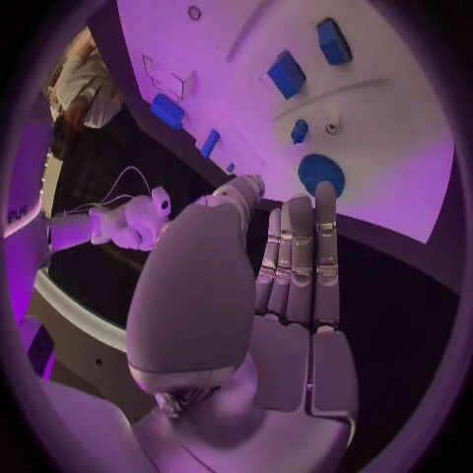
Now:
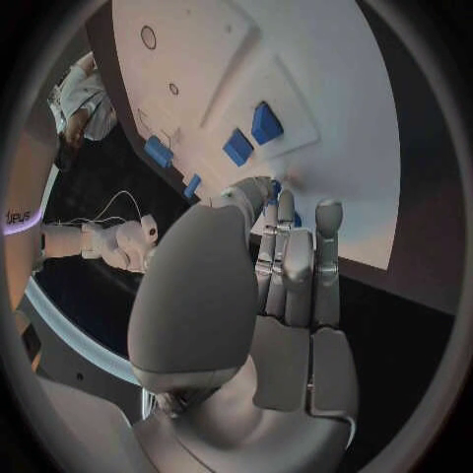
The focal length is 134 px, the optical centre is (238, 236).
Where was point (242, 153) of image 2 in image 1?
[295, 80]
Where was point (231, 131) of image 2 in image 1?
[275, 56]
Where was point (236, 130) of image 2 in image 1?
[285, 53]
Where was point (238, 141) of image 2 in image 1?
[289, 66]
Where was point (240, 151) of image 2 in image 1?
[292, 77]
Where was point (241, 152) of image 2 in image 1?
[293, 78]
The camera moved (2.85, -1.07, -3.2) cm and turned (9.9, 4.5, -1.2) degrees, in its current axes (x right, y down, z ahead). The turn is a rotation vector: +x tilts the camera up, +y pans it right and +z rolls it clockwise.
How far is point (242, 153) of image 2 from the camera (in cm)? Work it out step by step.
In image 1: (295, 80)
Lens distortion: too large to triangulate
Depth by eye ≈ 10.5 cm
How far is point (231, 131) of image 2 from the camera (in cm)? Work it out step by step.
In image 1: (275, 56)
Lens distortion: too large to triangulate
Depth by eye ≈ 11.1 cm
